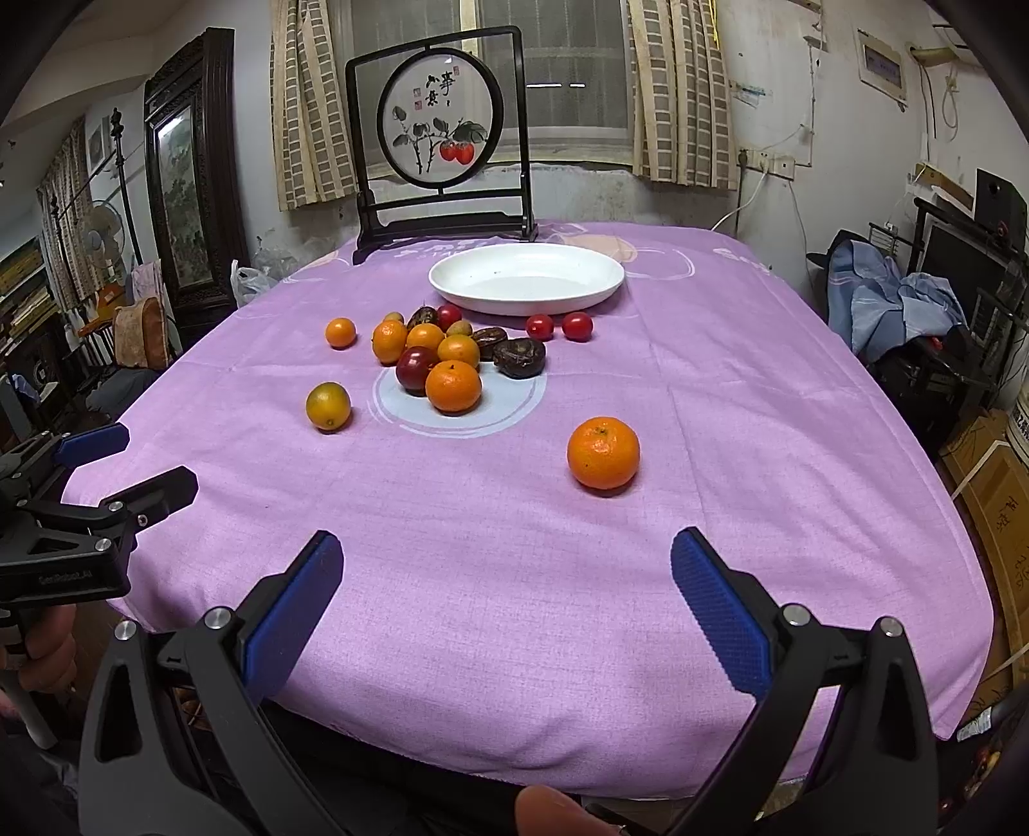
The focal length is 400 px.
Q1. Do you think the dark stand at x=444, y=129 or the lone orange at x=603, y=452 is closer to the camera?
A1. The lone orange

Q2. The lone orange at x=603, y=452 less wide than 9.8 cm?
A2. Yes

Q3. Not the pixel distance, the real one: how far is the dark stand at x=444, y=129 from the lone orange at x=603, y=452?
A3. 69 cm

